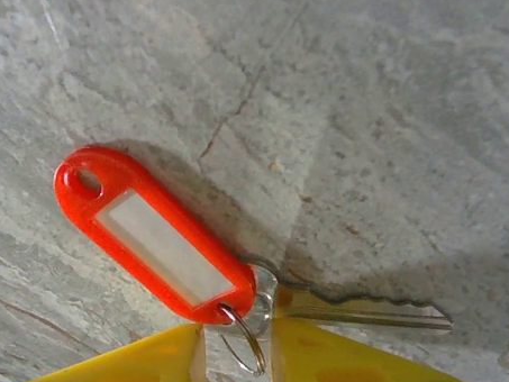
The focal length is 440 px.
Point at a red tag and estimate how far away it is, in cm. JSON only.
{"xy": [125, 211], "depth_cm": 8.8}
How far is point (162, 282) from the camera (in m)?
0.096
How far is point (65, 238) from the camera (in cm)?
9.9
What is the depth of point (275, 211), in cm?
7.9
